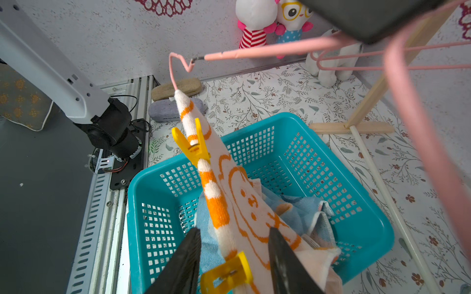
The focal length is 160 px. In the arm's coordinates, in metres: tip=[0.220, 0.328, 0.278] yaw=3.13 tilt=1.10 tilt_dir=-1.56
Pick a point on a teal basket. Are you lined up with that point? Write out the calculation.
Teal basket: at (282, 153)
Where the gripper would land if it went straight down: (239, 263)
Error right in the image ~ 0.108 m
Error up in the image ~ 0.210 m
Image right, in the arm's axes = (cos(yaw), sin(yaw)) = (cos(3.13), sin(3.13)) = (-1.000, 0.012)
Image up, in the arm's axes = (-sin(yaw), cos(yaw)) = (-0.012, -1.000)
Move = error right * image right + error up * image up = 0.108 * (-1.000, 0.012) + 0.210 * (-0.012, -1.000) = (-0.111, -0.209) m
Target = tip + move = (0.220, 0.328) + (-0.111, -0.209) = (0.109, 0.119) m
Length of the move = sqrt((-0.111)**2 + (-0.209)**2) = 0.237 m
Lined up (within 0.02 m)? 0.237 >= 0.02, so no
